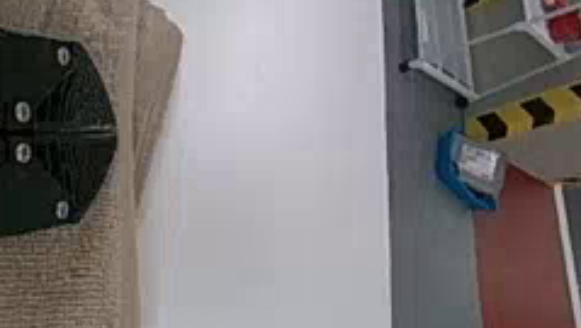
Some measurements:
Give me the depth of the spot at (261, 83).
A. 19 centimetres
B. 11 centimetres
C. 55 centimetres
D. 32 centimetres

D

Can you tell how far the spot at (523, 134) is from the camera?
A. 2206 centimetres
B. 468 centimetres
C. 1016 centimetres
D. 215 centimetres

D

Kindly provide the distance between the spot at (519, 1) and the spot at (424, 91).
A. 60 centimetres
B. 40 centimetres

A

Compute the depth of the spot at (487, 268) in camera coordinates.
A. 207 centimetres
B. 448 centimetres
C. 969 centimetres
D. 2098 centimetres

A

